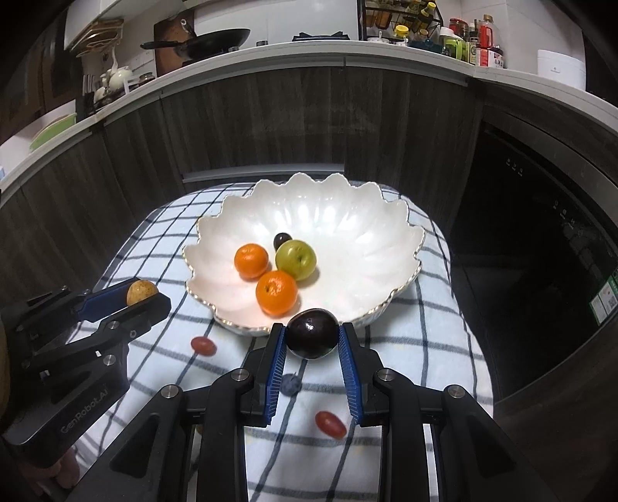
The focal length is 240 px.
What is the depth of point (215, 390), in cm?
6.8
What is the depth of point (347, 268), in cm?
30.2
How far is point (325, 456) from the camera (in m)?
0.15
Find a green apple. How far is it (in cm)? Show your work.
Pixel: (294, 256)
Endpoints: (278, 248), (314, 269)
Apparent size = √((314 − 278)² + (269 − 248)²) = 42 px
True size ≈ 4.7 cm
Depth = focal length × true size / apparent size = 240 × 4.7 / 42 = 26.9 cm
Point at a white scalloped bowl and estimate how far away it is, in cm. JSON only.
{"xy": [365, 245], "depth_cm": 32.5}
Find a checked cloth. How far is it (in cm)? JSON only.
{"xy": [421, 337], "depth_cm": 22.4}
